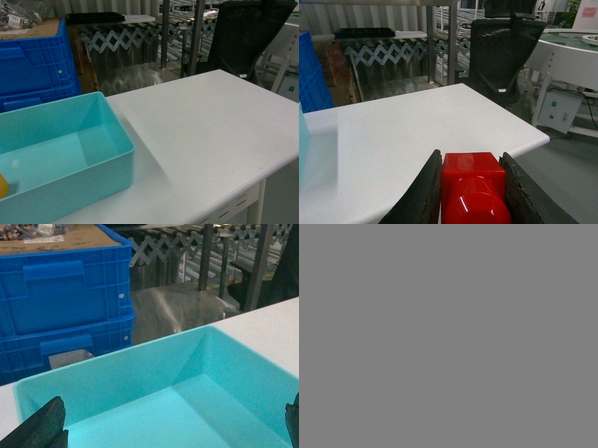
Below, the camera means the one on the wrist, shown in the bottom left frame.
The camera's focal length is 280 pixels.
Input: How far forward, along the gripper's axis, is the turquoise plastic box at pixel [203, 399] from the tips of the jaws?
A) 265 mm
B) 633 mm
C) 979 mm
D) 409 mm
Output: A
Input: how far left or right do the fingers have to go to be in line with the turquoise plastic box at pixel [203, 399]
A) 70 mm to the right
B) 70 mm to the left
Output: A
